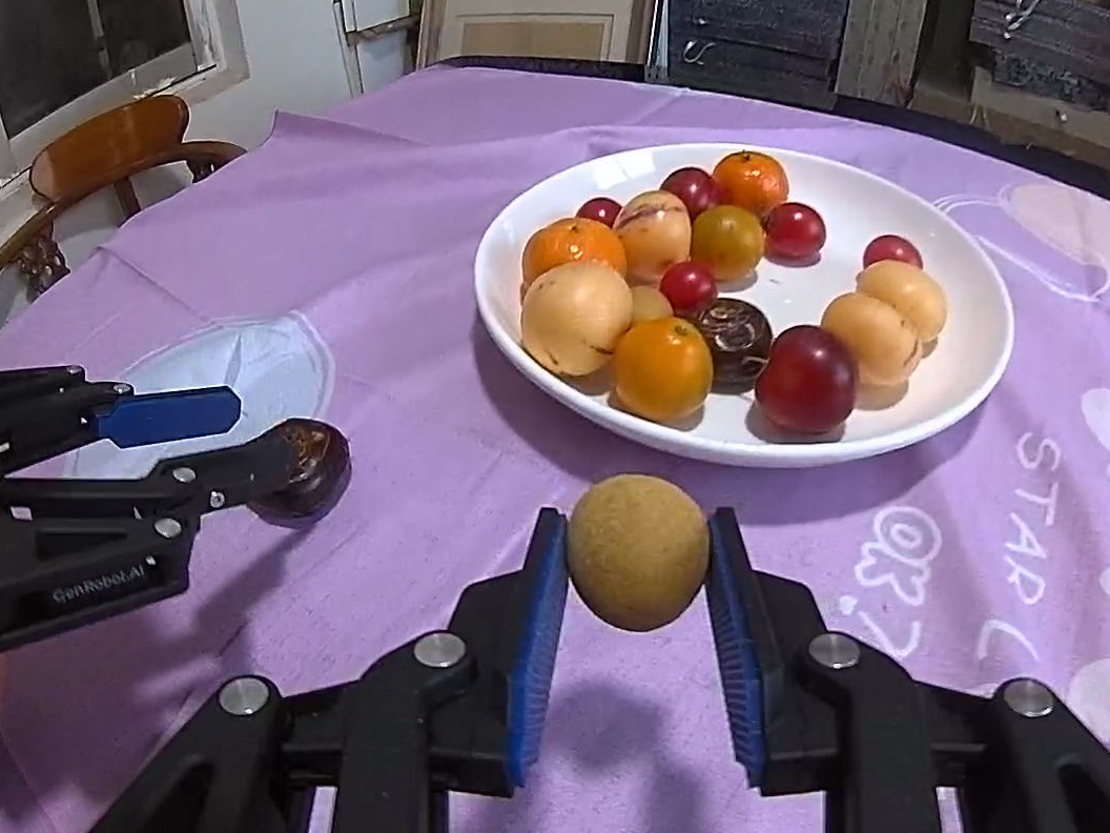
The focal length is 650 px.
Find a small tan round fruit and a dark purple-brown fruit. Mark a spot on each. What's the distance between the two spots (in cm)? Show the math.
Small tan round fruit: at (634, 529), depth ≈ 10.9 cm
Dark purple-brown fruit: at (734, 329), depth ≈ 26.0 cm
Offset in the image plane ≈ 6.0 cm
Depth offset = 26.0 - 10.9 = 15.1 cm
Straight-line distance = √(offset in the image plane² + depth offset²) = √(6.0² + 15.1²) = 16.2 cm
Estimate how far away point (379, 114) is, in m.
0.58
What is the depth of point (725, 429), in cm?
24.9
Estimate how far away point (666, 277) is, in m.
0.29
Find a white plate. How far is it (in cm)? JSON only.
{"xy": [856, 201], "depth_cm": 36.5}
